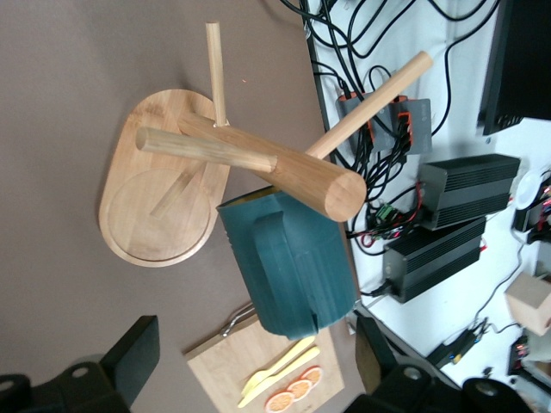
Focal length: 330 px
closest to lens, the point at <29, 184> or the point at <228, 131>: The point at <228, 131>.
the point at <464, 331> to the point at <29, 184> straight line: 112.9 cm.
distance from camera to the point at <464, 331>: 100.6 cm.
depth at the point at <227, 86>: 40.0 cm.
the point at <505, 175> depth from viewpoint: 68.6 cm.
depth reading for the point at <425, 115>: 51.2 cm.
the point at <261, 383> camera distance: 58.4 cm.
d(the point at <228, 131>, the point at <227, 86>): 16.8 cm.
